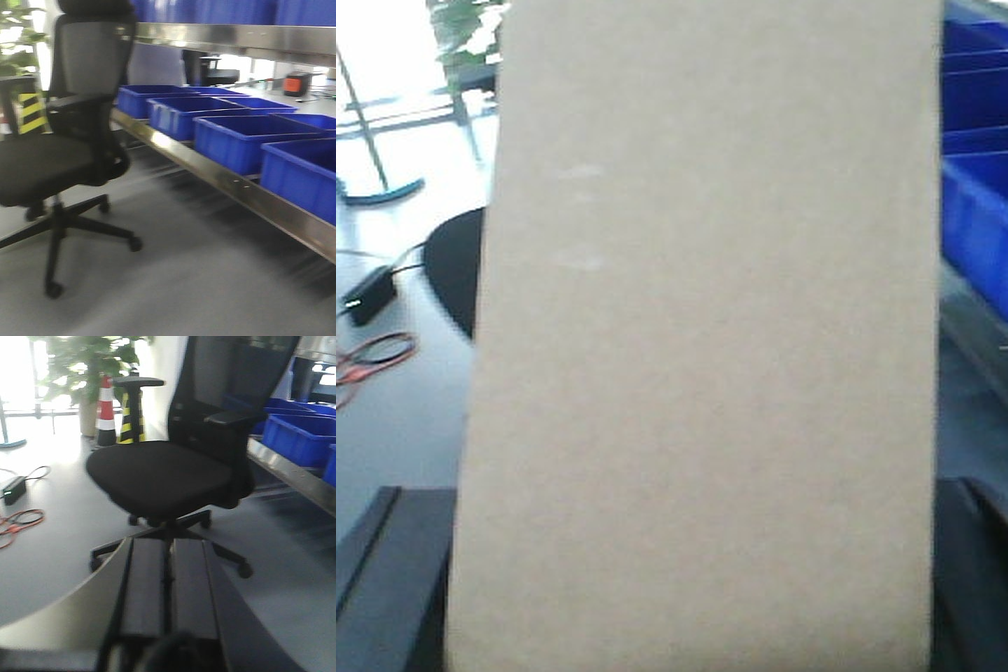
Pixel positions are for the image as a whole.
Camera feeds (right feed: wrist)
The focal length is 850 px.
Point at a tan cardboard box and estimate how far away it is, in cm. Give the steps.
Pixel: (705, 352)
Opposite edges: (478, 329), (937, 338)
Size in pixels = √((937 - 478)² + (338 - 329)²) = 459 px
True size ≈ 4.4 cm
Depth = focal length · true size / size in pixels = 850 · 4.4 / 459 = 8.1 cm
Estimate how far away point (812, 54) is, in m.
0.087
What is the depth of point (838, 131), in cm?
8.5
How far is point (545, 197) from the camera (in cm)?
8.5
